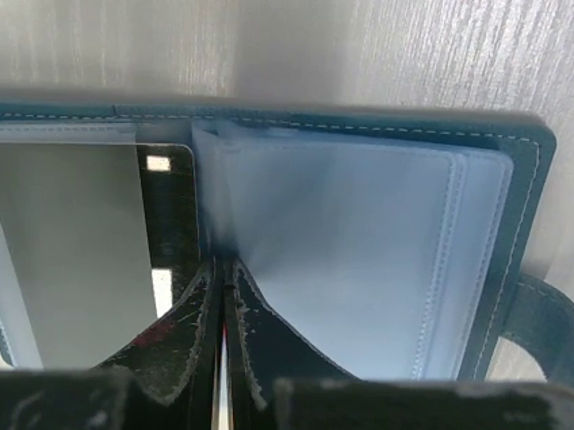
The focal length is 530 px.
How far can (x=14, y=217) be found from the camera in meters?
0.140

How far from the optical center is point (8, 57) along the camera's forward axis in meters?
0.127

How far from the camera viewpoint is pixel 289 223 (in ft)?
0.455

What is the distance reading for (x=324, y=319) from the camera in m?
0.155

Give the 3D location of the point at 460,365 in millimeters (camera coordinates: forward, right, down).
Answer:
(161, 50, 44)

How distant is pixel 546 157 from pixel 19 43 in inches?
5.04

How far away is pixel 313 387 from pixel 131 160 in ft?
0.350

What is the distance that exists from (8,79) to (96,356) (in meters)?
0.089

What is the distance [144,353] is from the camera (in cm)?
8.2

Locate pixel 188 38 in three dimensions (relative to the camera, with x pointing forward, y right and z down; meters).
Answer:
(0.120, -0.023, -0.041)

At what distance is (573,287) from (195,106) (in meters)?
0.108

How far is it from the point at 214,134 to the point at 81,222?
0.151ft

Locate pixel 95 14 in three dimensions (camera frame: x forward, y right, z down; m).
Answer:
(0.119, -0.045, -0.047)

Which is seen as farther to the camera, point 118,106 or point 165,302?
point 165,302

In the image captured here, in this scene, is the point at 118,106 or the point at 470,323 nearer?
the point at 118,106

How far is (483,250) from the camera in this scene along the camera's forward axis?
0.454 feet

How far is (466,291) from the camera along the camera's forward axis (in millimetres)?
146

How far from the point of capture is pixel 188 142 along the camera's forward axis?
0.127m

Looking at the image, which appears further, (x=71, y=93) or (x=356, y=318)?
(x=356, y=318)

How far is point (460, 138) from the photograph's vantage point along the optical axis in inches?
4.89

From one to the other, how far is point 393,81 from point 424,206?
0.032m
